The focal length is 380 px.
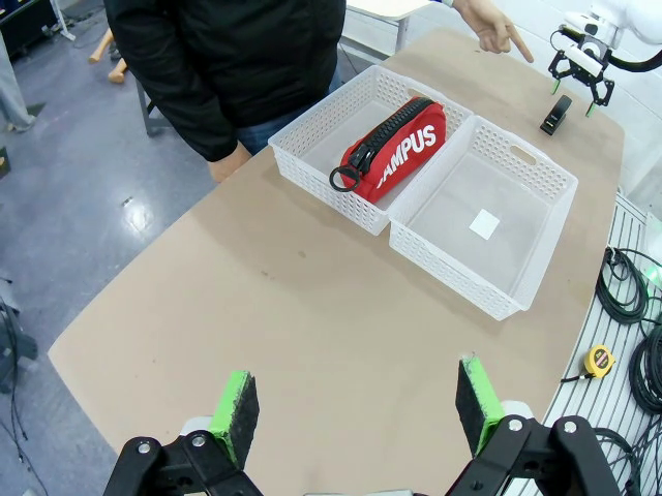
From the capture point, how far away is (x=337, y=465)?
1.263ft

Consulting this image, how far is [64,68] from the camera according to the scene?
2.38 metres

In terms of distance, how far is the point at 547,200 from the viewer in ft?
1.90

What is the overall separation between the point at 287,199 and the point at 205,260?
15.5 cm

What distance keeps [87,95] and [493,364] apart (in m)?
2.90

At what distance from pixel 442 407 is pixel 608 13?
741 mm

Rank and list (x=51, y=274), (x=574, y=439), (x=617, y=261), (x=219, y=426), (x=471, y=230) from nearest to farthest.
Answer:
(x=574, y=439) → (x=219, y=426) → (x=471, y=230) → (x=617, y=261) → (x=51, y=274)

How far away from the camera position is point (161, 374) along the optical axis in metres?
0.43

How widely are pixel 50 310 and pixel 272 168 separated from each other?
4.803 feet

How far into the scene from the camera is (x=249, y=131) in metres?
0.72

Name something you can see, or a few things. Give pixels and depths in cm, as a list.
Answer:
- baskets (538, 270): 44.7 cm
- pouch (398, 150): 53.5 cm
- yellow tape measure (598, 359): 55.0 cm
- stapler (557, 115): 66.4 cm

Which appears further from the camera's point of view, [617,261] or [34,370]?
[34,370]

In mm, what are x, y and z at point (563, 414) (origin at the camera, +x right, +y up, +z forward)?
(419, -293, 535)

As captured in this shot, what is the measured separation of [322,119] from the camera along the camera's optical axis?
0.59 metres

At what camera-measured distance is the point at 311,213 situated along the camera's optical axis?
556 millimetres

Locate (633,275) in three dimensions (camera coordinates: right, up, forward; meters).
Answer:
(0.716, -0.054, 0.673)

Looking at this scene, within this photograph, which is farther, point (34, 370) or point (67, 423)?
point (34, 370)

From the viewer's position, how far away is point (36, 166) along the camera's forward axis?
70.62 inches
